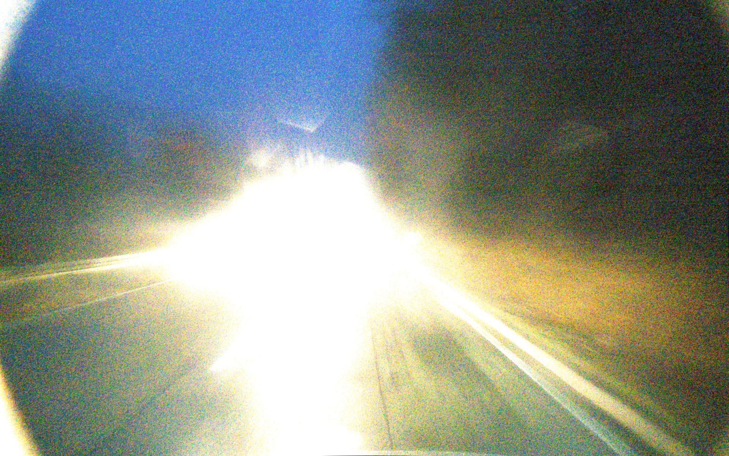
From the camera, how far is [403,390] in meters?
6.18

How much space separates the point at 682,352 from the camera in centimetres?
723

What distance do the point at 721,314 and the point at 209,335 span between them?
684 cm

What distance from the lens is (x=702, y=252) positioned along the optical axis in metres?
9.52

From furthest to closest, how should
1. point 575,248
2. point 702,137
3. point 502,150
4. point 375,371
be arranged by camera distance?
point 502,150
point 575,248
point 702,137
point 375,371

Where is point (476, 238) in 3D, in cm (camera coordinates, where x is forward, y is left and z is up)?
(2742, -476, -61)

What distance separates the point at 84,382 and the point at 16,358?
163 centimetres

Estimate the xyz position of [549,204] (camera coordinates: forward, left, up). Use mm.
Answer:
(20150, -5874, 617)

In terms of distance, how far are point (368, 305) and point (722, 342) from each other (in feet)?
23.6

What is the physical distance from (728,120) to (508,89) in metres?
11.1

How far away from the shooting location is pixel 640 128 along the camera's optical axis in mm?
14709

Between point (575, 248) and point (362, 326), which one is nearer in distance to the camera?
point (362, 326)

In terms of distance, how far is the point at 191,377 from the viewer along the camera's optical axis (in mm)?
6385

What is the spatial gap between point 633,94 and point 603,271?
20.0ft

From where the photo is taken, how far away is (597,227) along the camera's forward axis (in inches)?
587

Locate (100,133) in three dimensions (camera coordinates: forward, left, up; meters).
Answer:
(57.86, 25.49, 8.20)

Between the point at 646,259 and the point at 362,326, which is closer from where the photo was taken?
the point at 362,326

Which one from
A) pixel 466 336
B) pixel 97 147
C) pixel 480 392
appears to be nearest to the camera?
pixel 480 392

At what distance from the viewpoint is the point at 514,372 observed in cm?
695

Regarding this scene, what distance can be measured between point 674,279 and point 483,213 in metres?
22.3

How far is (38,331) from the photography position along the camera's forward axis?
370 inches

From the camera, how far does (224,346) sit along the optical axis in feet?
26.4

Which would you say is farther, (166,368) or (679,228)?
(679,228)
